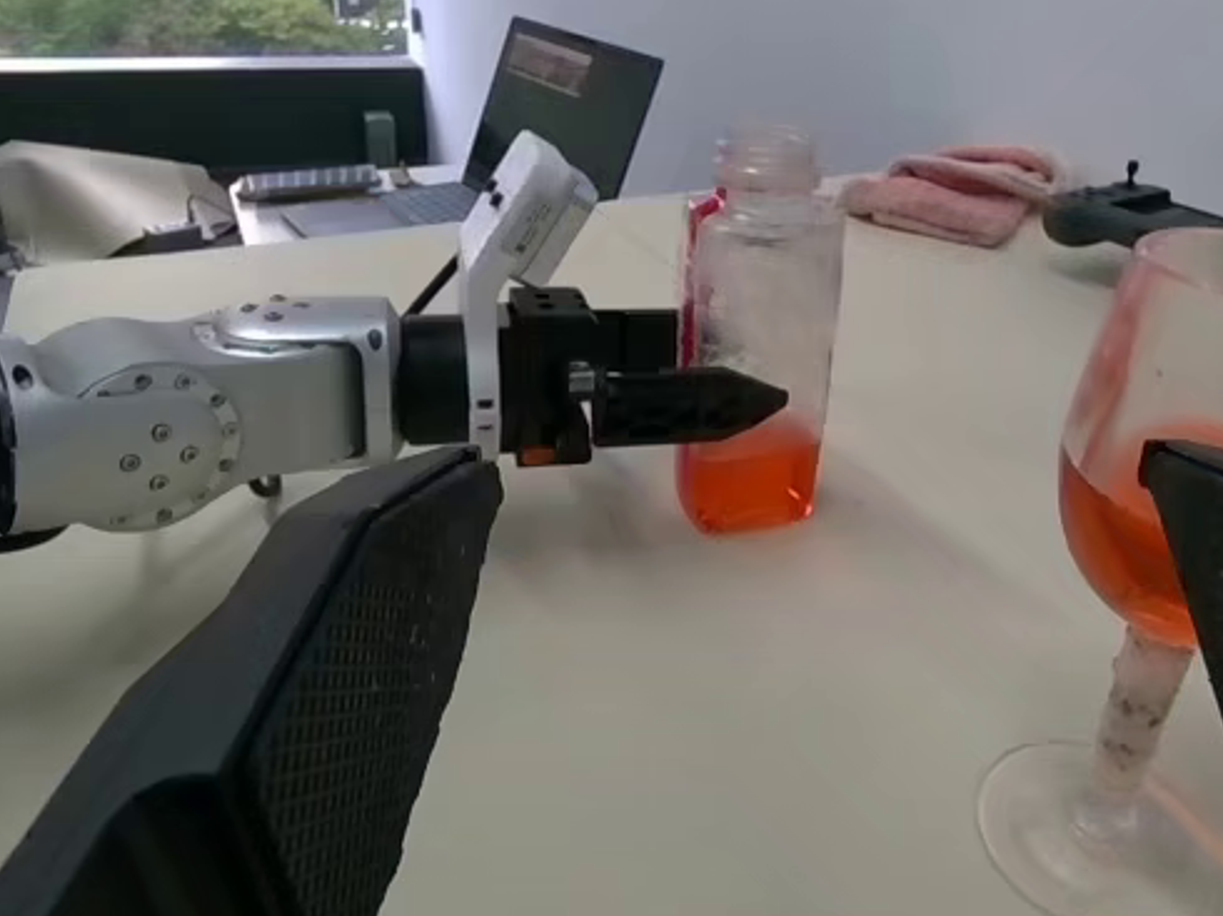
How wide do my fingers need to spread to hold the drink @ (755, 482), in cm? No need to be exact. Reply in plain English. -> Edge to edge, the drink @ (755, 482) spans 6 cm.
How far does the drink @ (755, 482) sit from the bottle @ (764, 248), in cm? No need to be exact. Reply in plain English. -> The 3D distance between the bottle @ (764, 248) and the drink @ (755, 482) comes to 10 cm.
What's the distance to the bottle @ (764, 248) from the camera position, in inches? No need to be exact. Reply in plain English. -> From the lens, the bottle @ (764, 248) is about 14 in away.
